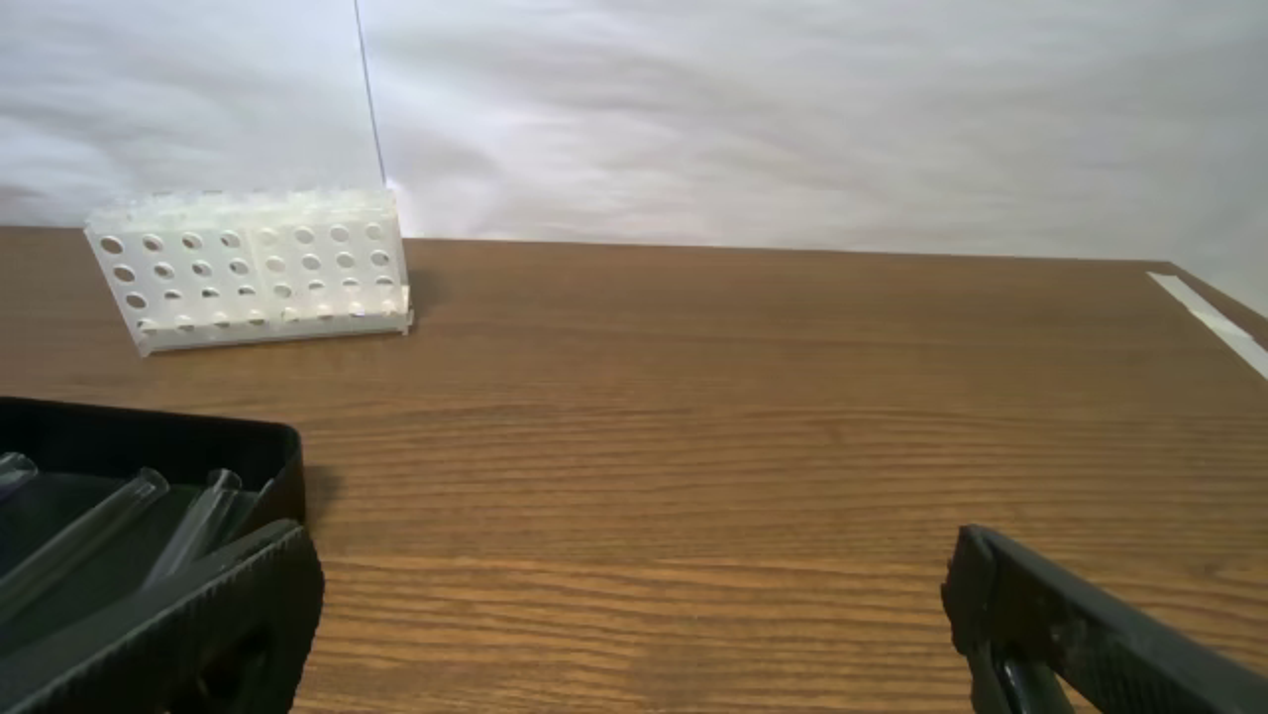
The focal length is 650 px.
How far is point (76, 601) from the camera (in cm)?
27.7
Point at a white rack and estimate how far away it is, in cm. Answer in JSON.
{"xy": [248, 266], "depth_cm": 43.3}
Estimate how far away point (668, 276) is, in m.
0.57
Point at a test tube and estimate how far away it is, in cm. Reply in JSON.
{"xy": [46, 566], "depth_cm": 29.0}
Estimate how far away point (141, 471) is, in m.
0.34
